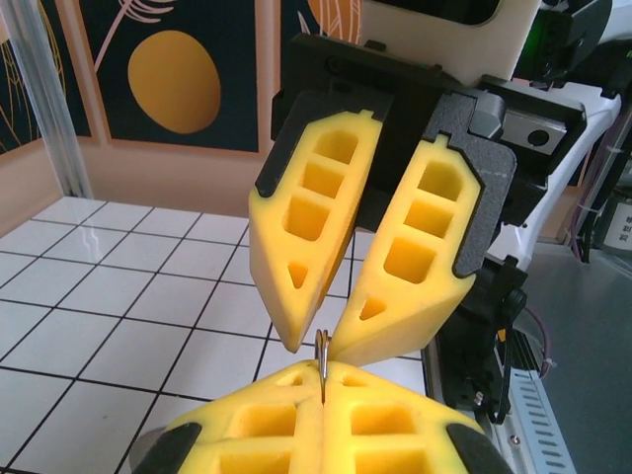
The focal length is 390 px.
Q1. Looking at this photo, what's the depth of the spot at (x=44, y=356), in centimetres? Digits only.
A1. 46.5

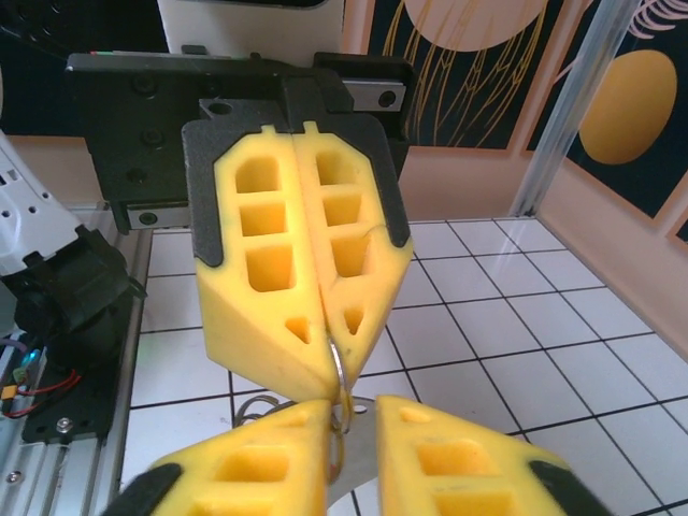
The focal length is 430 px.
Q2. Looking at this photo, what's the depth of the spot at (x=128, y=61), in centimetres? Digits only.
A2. 10.7

